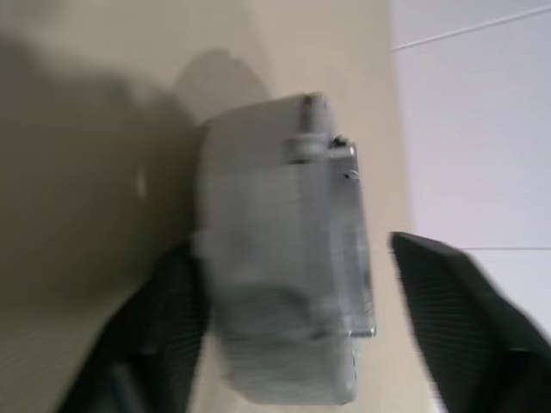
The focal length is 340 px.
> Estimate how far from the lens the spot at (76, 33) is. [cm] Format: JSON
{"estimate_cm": 7.8}
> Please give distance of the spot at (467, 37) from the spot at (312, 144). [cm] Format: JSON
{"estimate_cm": 65.3}
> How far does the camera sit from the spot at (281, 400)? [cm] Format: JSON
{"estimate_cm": 9.3}
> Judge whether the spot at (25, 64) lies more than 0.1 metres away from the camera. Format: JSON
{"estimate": false}
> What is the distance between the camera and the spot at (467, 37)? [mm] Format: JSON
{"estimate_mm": 578}
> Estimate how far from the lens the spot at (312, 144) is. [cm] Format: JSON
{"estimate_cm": 8.3}
